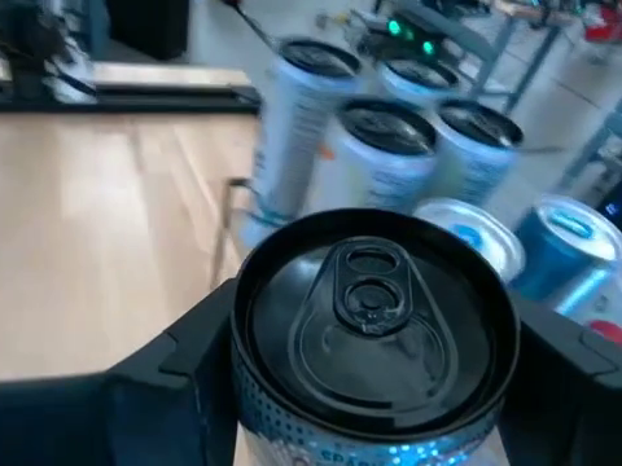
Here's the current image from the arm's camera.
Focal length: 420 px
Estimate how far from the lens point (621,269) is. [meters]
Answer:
0.18 meters or so.
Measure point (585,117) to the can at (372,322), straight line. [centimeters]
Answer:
Looks like 482 centimeters.
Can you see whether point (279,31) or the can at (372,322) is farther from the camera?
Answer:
Point (279,31), it's more distant.
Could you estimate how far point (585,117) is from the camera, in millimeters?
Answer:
Roughly 3978 millimeters.
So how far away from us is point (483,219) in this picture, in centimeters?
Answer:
21 centimeters or so.
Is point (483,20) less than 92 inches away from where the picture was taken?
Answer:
no
